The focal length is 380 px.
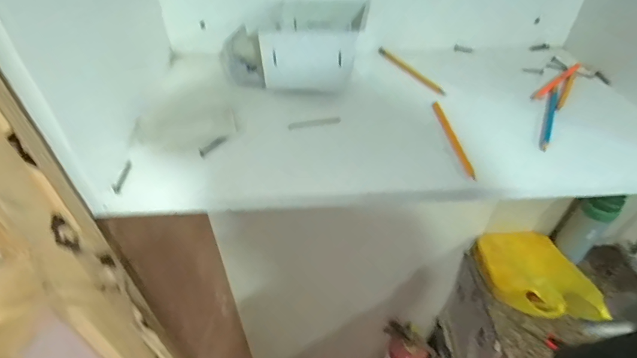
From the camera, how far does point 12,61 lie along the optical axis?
0.931ft

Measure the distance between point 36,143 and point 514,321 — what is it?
1.015 meters

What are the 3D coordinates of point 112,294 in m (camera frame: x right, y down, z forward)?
(-0.226, 0.127, 0.419)

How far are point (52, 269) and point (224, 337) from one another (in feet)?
2.972

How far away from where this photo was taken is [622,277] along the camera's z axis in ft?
3.368

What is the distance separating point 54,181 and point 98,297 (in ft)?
0.465

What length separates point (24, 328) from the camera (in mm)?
292

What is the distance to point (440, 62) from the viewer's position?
68.3 centimetres

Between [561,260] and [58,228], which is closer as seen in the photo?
[58,228]

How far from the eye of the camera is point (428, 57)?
696 millimetres

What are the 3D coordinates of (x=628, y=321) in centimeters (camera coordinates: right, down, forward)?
(87.2, 40.0, 107.5)

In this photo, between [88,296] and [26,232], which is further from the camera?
[88,296]

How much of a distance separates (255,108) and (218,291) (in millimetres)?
619

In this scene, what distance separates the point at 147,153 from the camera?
44.1 centimetres

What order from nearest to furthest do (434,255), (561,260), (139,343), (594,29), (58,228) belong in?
(58,228)
(139,343)
(594,29)
(561,260)
(434,255)

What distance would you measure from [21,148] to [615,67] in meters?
0.841

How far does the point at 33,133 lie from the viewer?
31.1 centimetres

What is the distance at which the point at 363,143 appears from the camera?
58.8 cm

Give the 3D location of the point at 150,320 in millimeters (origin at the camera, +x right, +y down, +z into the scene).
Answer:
(-227, 192, 517)

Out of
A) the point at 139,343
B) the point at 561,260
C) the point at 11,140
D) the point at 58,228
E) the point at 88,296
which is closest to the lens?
the point at 11,140

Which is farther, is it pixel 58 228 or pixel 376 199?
pixel 376 199

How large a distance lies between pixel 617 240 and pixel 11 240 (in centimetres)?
127.2

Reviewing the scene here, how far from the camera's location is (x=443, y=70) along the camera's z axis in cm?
69.0
